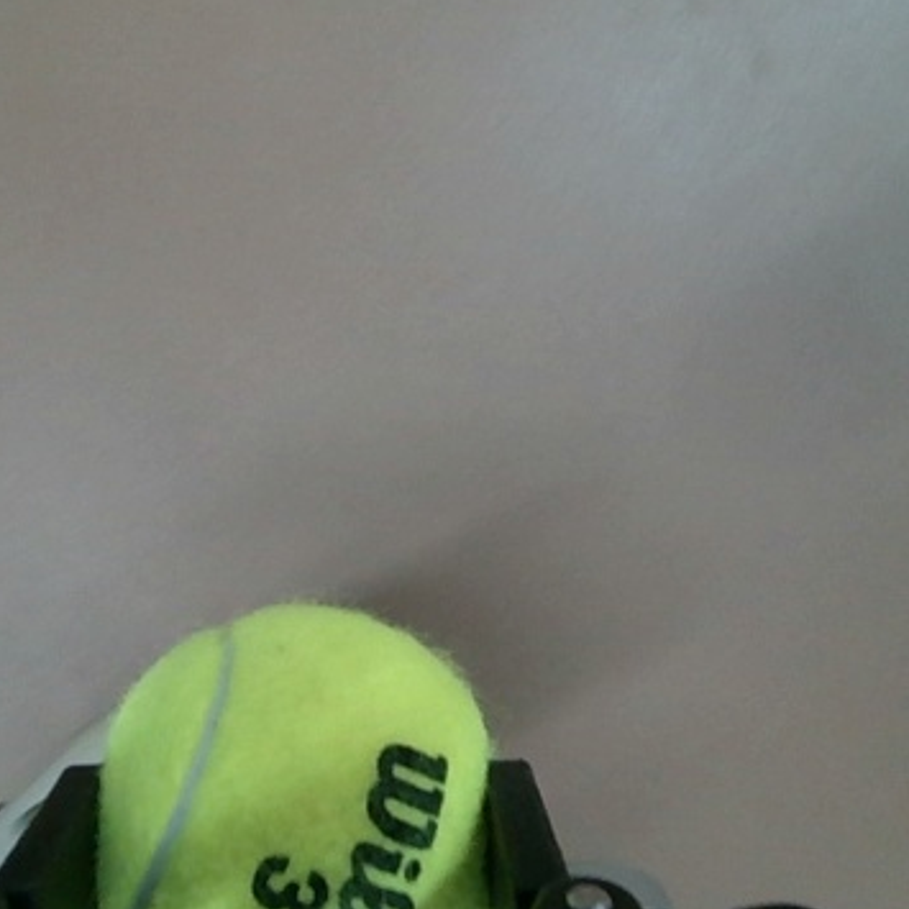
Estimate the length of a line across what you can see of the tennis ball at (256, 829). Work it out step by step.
Physical size ≈ 5.4 cm
Opposite edges: (101, 829), (480, 829)
Size in the image = 480 - 101 = 379 px
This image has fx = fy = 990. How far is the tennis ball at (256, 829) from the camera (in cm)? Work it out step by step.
Distance from the camera = focal length × physical size / size in the image = 990 × 5.4 / 379 = 14.1 cm
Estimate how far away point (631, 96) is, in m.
0.37
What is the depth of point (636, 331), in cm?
37.9
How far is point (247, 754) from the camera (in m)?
0.13
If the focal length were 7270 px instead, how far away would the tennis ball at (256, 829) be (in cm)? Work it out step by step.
Distance from the camera = focal length × physical size / size in the image = 7270 × 5.4 / 379 = 103.6 cm
